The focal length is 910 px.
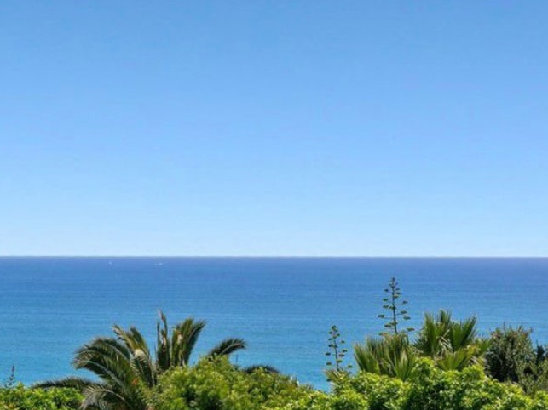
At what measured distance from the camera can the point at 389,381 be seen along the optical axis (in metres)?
12.4

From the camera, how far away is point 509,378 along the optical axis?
71.1 ft

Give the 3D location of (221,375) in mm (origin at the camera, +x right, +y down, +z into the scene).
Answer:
(-1072, 3454, 18454)

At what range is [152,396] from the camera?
2172 centimetres

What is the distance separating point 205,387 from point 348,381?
588 cm

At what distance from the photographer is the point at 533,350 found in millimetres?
24461

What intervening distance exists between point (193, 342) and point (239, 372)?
20.0ft

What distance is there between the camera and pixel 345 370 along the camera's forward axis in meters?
16.9

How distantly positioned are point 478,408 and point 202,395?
748 cm

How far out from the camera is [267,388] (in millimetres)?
19056

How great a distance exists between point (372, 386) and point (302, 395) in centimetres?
184

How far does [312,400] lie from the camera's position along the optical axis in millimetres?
11822

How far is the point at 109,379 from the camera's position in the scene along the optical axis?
23311mm

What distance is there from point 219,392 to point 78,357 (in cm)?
715

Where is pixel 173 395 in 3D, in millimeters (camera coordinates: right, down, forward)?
(-2006, 3809, 18172)

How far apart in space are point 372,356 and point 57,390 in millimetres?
5472

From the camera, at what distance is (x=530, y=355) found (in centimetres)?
2328

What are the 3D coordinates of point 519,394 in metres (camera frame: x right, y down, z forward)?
(3.13, 2.42, 11.69)
